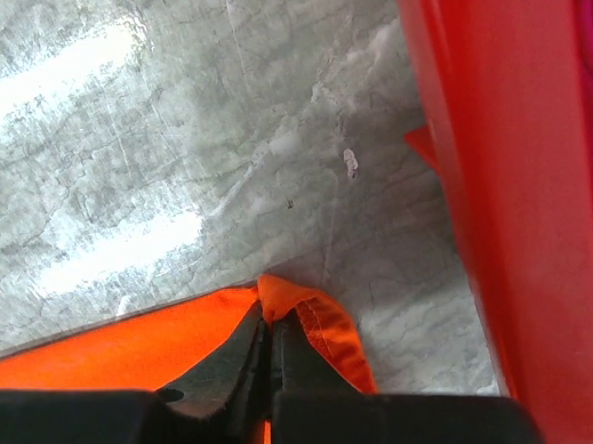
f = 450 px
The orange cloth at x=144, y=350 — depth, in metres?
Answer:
0.15
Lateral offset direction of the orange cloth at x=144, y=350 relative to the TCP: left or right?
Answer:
left
